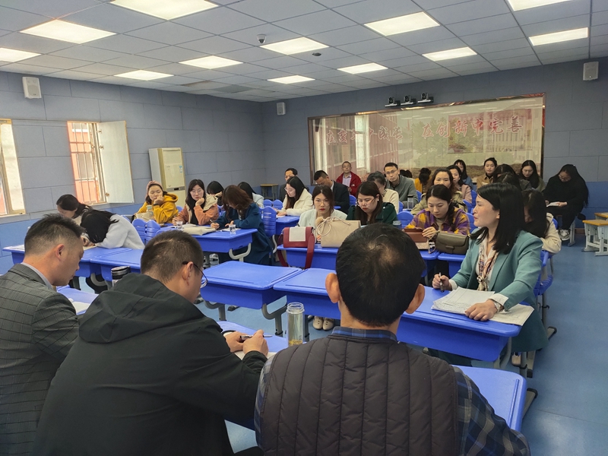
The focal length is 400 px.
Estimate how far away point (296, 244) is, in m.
2.912
